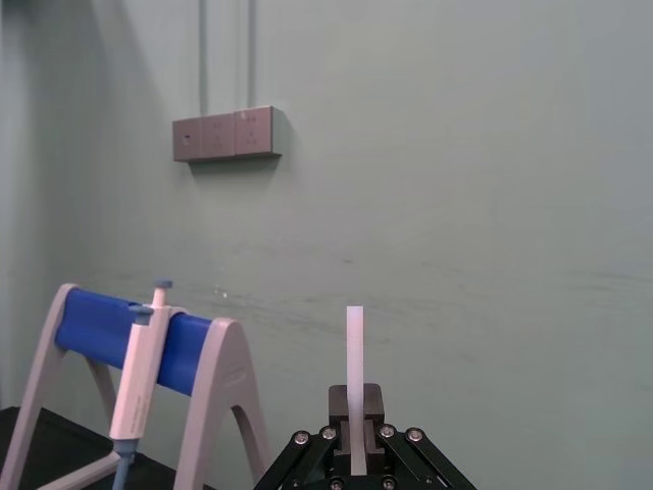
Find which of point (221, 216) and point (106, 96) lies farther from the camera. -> Point (106, 96).
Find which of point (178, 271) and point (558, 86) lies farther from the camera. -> Point (178, 271).
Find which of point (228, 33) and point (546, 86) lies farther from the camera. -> Point (228, 33).
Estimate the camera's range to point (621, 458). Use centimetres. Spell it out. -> Fifty-five centimetres.
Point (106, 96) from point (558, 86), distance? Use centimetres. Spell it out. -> One hundred one centimetres.
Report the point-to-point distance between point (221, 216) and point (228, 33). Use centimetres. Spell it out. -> Thirty-eight centimetres.
